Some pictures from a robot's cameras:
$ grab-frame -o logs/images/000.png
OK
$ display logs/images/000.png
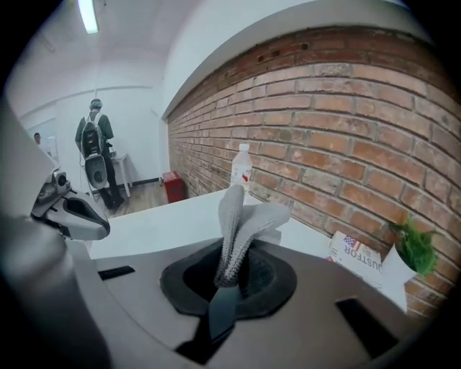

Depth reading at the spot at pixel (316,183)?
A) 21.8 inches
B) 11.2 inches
B
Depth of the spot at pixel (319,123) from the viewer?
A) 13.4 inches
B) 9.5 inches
B
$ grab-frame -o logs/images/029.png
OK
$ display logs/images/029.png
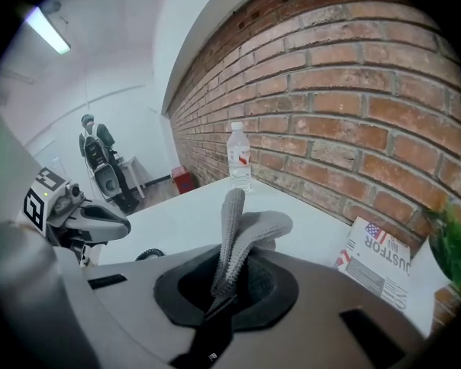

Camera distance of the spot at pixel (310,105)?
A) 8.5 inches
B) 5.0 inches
A
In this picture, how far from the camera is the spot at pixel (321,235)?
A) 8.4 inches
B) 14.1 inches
A
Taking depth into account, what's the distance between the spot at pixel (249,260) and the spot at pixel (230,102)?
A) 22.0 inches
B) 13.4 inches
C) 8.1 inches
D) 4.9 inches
A
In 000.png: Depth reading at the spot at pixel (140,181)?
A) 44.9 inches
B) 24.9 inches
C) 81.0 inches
C
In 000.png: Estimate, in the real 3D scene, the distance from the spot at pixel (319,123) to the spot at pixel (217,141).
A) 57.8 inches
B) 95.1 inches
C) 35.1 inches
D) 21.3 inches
D
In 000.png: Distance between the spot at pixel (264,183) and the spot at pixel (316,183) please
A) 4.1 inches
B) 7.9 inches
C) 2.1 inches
B
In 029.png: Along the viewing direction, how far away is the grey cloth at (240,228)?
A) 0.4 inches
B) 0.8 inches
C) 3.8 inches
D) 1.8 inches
C
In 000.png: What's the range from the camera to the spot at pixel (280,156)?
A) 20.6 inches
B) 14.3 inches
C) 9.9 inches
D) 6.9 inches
B
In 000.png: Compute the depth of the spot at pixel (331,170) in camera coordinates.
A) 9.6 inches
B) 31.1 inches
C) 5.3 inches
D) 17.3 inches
A
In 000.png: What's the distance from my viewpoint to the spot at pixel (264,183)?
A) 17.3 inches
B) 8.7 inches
A
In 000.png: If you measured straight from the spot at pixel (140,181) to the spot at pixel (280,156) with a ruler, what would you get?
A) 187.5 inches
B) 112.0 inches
B
